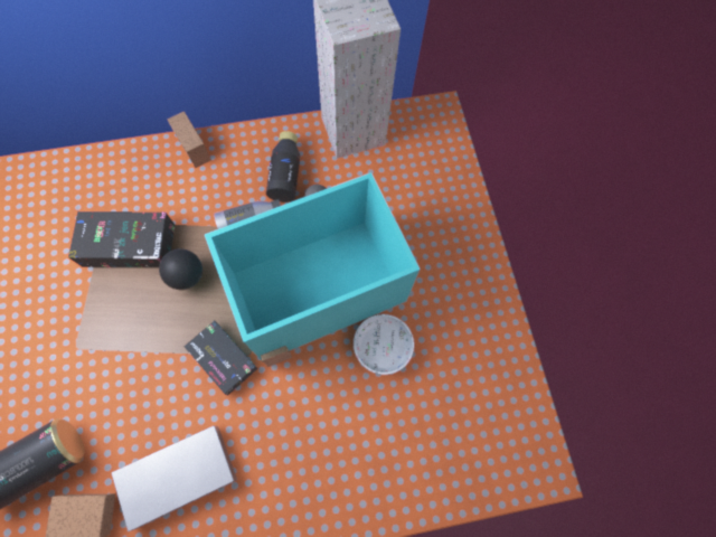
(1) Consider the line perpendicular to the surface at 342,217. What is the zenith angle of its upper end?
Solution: 90 degrees
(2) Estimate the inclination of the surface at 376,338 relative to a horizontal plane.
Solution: 0 degrees
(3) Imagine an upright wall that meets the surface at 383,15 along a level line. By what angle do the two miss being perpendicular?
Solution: 0 degrees
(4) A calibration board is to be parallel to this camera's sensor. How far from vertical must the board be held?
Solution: 70 degrees
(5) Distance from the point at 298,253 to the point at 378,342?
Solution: 7.5 inches
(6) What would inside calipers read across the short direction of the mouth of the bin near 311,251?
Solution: 5.5 inches
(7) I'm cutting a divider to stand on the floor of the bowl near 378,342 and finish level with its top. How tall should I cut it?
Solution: 0.8 inches
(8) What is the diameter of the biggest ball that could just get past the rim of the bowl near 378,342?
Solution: 3.3 inches
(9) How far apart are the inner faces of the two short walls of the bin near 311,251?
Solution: 8.7 inches
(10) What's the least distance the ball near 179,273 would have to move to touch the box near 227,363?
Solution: 2.5 inches
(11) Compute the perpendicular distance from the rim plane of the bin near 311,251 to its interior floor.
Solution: 5.6 inches
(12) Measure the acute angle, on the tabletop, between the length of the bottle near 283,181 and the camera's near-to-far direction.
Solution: 0 degrees
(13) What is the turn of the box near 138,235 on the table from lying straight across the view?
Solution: 0 degrees
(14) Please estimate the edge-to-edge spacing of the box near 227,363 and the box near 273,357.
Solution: 0.6 inches
